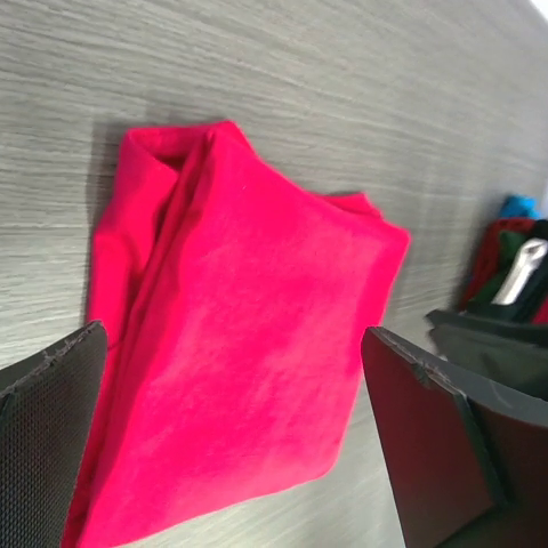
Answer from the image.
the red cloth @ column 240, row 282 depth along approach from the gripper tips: 0.066 m
